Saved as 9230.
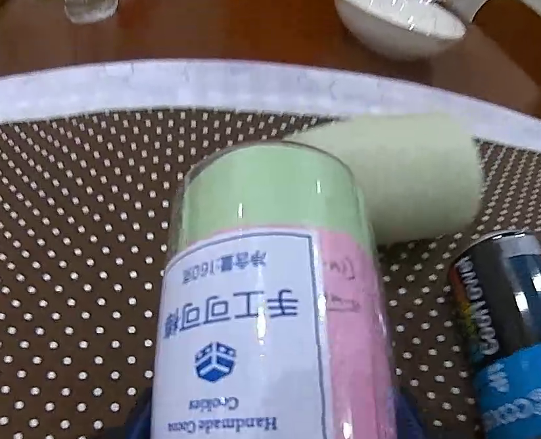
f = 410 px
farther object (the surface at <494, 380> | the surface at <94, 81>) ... The surface at <94, 81>.
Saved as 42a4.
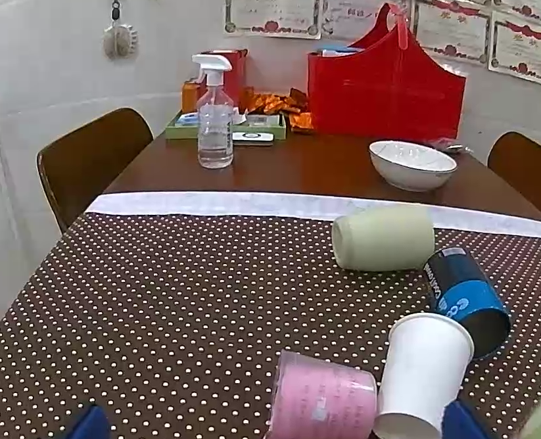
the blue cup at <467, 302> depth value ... 32.7 centimetres.
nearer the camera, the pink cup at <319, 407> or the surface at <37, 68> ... The pink cup at <319, 407>.
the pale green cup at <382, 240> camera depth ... 43.4 centimetres.
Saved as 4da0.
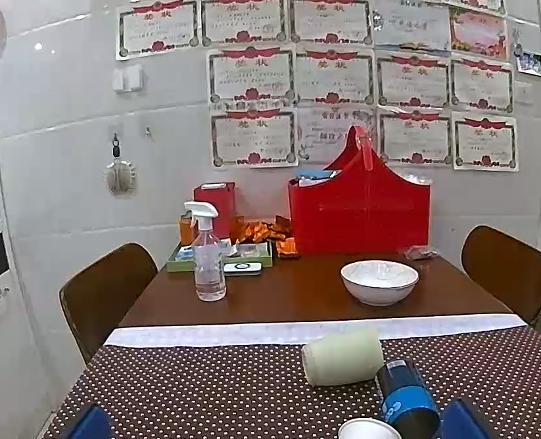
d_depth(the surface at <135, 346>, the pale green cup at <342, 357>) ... 15.9 centimetres.
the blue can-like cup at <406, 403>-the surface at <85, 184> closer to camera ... The blue can-like cup at <406, 403>.
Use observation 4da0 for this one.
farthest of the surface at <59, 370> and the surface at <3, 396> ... The surface at <59, 370>.
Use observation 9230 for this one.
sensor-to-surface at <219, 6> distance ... 47.0 centimetres.
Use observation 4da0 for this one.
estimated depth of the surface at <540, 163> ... 131.6 centimetres.
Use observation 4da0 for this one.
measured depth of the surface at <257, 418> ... 48.7 centimetres.
